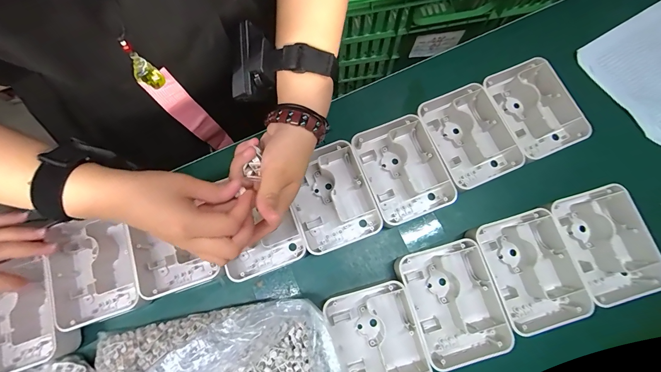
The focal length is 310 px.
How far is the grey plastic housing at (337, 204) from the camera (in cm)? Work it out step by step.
Edges: (315, 149), (352, 243)
True span ≈ 13.2 cm
Span in pixels = √((352 − 315)² + (243 − 149)²) = 101 px
Depth = focal length × true span ÷ span in pixels = 310 × 13.2 ÷ 101 = 40.5 cm
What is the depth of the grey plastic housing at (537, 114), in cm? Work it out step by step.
Edges: (511, 67), (562, 149)
True span ≈ 13.2 cm
Span in pixels = √((562 − 511)² + (149 − 67)²) = 97 px
Depth = focal length × true span ÷ span in pixels = 310 × 13.2 ÷ 97 = 42.2 cm
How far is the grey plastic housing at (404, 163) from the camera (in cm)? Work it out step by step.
Edges: (384, 123), (423, 215)
True span ≈ 13.2 cm
Span in pixels = √((423 − 384)² + (215 − 123)²) = 100 px
Depth = focal length × true span ÷ span in pixels = 310 × 13.2 ÷ 100 = 40.9 cm
